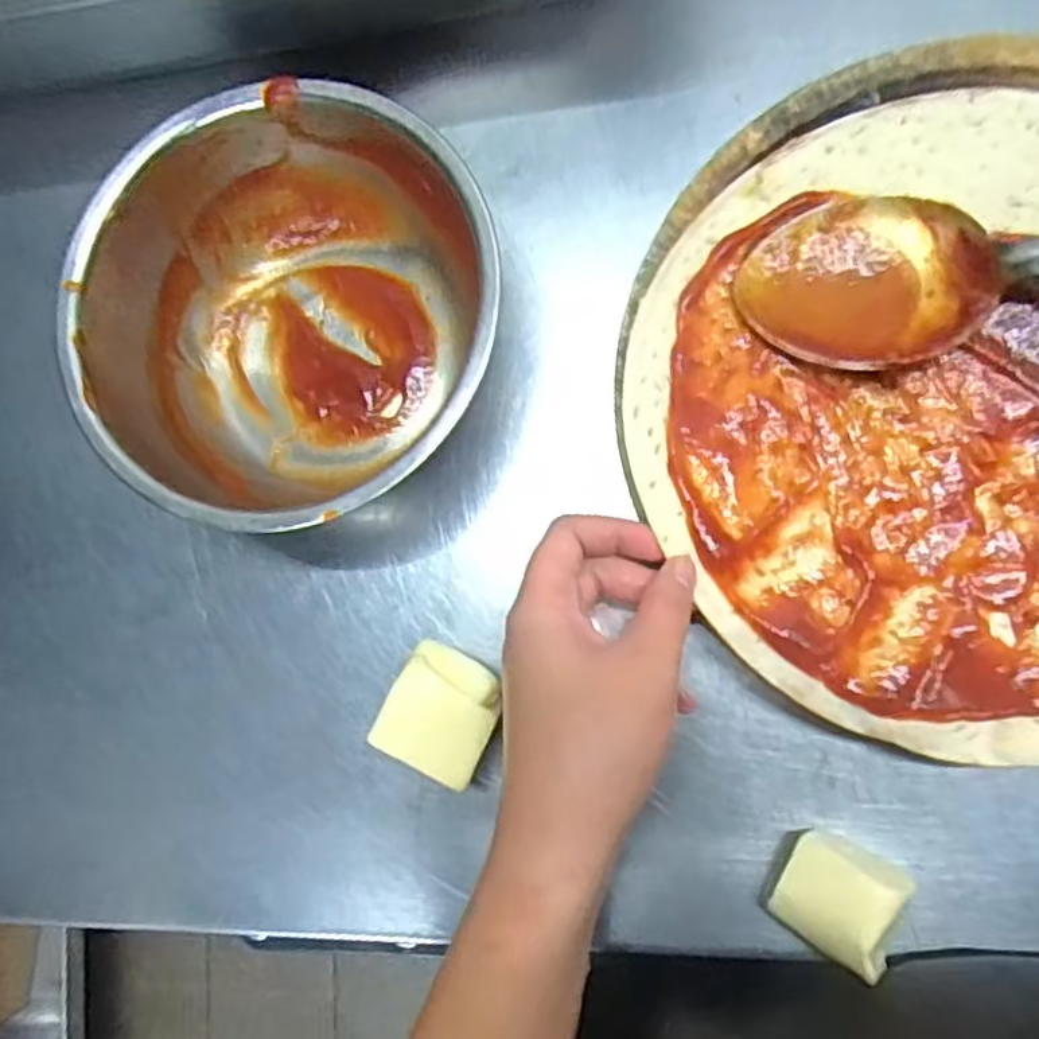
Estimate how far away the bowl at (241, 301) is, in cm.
34.9
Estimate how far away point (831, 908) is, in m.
0.30
